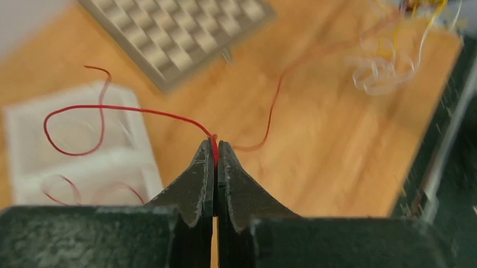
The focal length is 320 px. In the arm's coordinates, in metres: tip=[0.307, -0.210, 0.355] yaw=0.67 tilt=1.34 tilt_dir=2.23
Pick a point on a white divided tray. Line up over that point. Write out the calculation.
White divided tray: pixel (29, 121)
Spot straight below the gripper: (204, 226)
Offset right in the image ≈ -0.266 m
Offset up in the image ≈ 0.138 m
Image right, in the arm's axes = (cos(yaw), sin(yaw)) = (cos(0.67), sin(0.67)) = (0.784, 0.621)
Image up, in the arm's axes = (-sin(yaw), cos(yaw)) = (-0.621, 0.784)
Move = offset right × image right + offset up × image up = -0.266 × (0.784, 0.621) + 0.138 × (-0.621, 0.784) = (-0.294, -0.057) m
Target = tip + move = (0.307, -0.210) + (-0.294, -0.057) = (0.013, -0.267) m
Length of the move = √((-0.294)² + (-0.057)²) = 0.299 m
Already lined up (within 0.02 m)? 0.299 ≥ 0.02, so no
